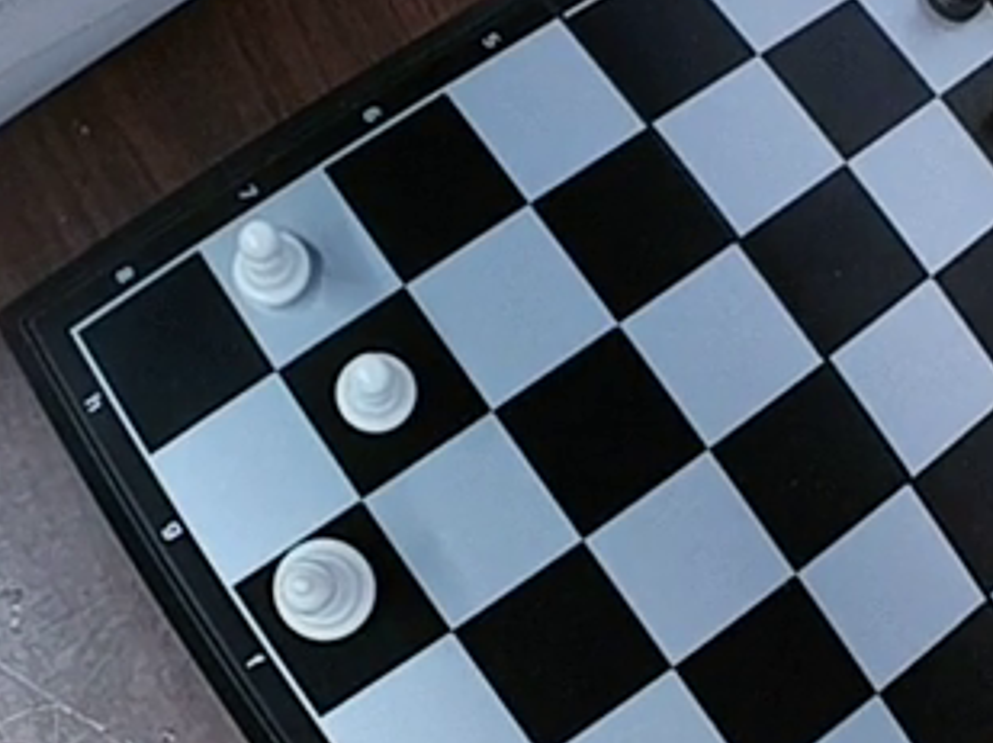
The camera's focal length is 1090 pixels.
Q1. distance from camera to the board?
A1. 8.3 inches.

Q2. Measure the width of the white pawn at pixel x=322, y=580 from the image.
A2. 0.8 inches.

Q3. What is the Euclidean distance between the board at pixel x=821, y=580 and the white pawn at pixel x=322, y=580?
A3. 3.9 inches.

